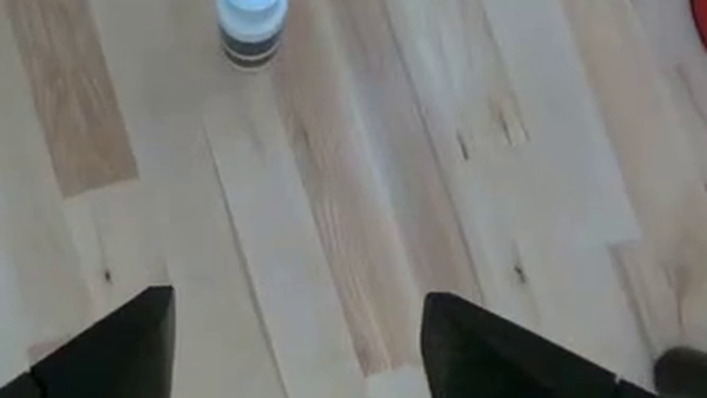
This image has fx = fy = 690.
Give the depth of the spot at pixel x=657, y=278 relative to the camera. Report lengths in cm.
I'd estimate 42.3 cm.

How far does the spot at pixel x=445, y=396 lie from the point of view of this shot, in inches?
It's about 3.9 in away.

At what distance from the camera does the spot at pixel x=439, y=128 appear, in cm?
Its depth is about 40.9 cm.

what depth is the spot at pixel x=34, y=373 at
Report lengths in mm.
71 mm or so.

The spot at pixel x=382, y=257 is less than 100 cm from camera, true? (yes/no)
yes

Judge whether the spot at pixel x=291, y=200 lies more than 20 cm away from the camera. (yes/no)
yes

